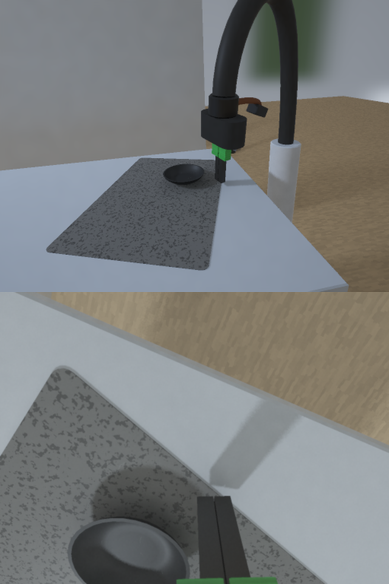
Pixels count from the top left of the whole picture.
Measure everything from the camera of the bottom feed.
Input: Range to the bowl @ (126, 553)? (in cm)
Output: 20 cm
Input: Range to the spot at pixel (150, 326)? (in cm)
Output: 69 cm
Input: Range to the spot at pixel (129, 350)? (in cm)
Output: 14 cm
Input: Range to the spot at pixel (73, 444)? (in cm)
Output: 17 cm
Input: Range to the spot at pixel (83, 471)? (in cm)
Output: 17 cm
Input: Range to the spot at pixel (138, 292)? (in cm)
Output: 66 cm
